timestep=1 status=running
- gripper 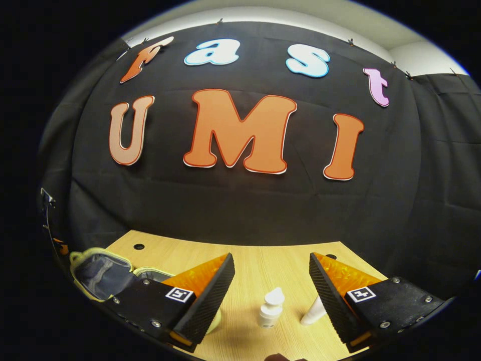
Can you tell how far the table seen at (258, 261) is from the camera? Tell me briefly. 0.51 meters from the camera.
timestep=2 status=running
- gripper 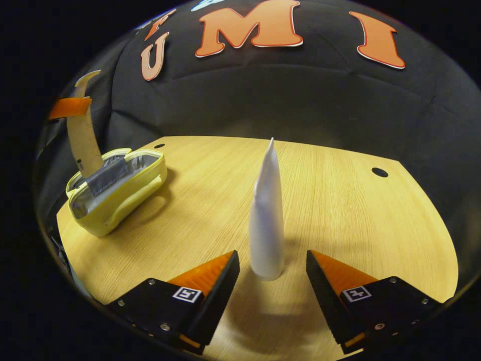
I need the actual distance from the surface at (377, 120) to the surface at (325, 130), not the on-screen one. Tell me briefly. Estimated: 0.17 meters.
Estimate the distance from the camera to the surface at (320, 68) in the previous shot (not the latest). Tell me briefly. Roughly 0.41 meters.
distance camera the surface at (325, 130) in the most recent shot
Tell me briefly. Roughly 0.41 meters.
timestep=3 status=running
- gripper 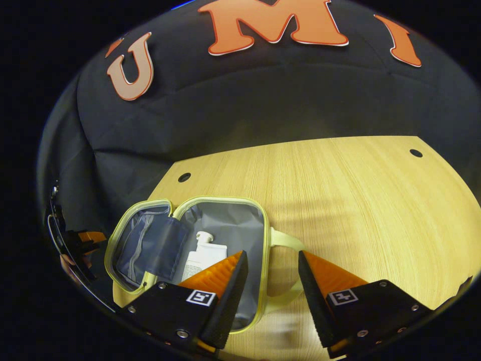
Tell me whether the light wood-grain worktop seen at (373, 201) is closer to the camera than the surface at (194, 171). yes
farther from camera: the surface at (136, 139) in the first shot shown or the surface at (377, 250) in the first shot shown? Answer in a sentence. The surface at (377, 250) in the first shot shown is further.
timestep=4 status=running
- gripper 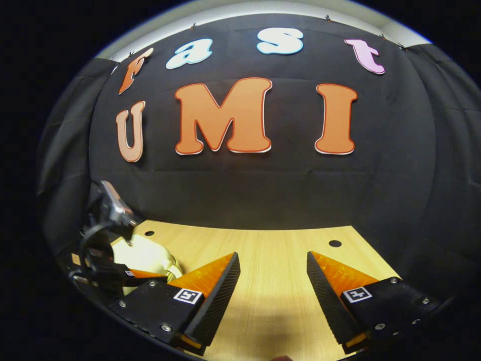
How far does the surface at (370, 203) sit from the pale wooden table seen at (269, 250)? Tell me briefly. Close to 0.47 meters.
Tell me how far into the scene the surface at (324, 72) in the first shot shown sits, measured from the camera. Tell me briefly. It's about 0.42 meters away.
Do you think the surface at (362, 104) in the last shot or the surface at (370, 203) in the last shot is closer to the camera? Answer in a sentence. Pretty sure it's the surface at (362, 104) in the last shot.
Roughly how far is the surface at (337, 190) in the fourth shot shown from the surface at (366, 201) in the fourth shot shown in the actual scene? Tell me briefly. 0.17 meters or so.
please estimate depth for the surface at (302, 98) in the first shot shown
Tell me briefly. 0.45 meters or so.
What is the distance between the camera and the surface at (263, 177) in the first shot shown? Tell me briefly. Depth: 0.52 meters.
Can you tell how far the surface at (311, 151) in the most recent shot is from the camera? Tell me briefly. 0.48 meters, roughly.
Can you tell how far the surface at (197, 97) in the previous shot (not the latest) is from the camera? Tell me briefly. I'd estimate 0.38 meters.
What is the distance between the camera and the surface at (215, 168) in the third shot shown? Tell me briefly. Somewhere near 0.50 meters.
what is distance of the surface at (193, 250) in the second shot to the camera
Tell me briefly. Looks like 0.20 meters.
